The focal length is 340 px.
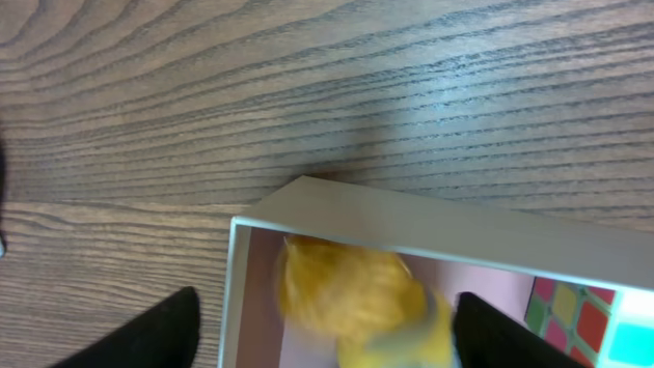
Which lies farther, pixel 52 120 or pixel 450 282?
pixel 52 120

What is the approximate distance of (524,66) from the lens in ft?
0.532

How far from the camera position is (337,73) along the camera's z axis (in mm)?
176

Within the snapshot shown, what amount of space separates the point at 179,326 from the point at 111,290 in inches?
6.72

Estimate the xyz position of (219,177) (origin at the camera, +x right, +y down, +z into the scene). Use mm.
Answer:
(-62, -4, 194)

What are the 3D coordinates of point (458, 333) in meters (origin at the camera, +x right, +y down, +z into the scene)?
(0.036, 0.041, 0.092)

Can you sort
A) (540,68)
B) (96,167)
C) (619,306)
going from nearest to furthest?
(619,306) → (540,68) → (96,167)

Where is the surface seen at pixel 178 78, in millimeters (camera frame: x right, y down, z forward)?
(-84, -59, 189)

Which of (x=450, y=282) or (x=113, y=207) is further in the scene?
(x=113, y=207)

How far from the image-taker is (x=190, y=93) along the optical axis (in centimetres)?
18.9

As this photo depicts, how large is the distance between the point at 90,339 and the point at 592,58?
33.4 centimetres

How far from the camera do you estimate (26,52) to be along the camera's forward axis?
0.201 meters

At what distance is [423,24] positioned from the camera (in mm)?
167

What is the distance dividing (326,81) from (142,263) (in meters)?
0.158

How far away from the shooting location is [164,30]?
0.612 ft

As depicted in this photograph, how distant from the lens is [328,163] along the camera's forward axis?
0.183 m

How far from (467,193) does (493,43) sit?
0.247ft

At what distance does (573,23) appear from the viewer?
0.157m

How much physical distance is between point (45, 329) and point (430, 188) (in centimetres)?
26.9

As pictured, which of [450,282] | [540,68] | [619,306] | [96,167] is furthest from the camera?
[96,167]

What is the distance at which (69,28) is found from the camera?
0.639 ft

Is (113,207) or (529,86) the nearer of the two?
(529,86)

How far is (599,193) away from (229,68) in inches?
7.92
